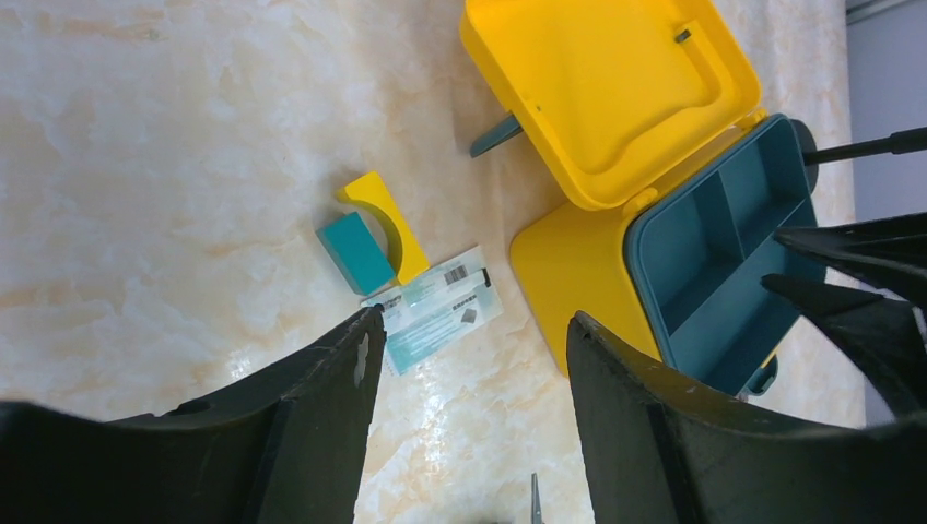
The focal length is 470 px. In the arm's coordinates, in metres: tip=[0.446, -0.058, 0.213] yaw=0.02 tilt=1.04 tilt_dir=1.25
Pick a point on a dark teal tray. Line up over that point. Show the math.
Dark teal tray: pixel (703, 248)
Where the gripper would land: (329, 310)
Offset right in the image ≈ 0.250 m
Offset up in the image ≈ 0.047 m
Image right, in the arm's axes = (cos(yaw), sin(yaw)) = (cos(0.02), sin(0.02)) = (1.000, 0.020)
Image up, in the arm's axes = (-sin(yaw), cos(yaw)) = (-0.020, 1.000)
Move = offset right · image right + offset up · image up = 0.250 · (1.000, 0.020) + 0.047 · (-0.020, 1.000) = (0.249, 0.052) m
Goal = tip + move = (0.446, -0.058) + (0.249, 0.052) = (0.695, -0.006) m
Length of the move = √(0.249² + 0.052²) = 0.254 m
Lined up before moving (within 0.02 m)? 0.254 ≥ 0.02, so no
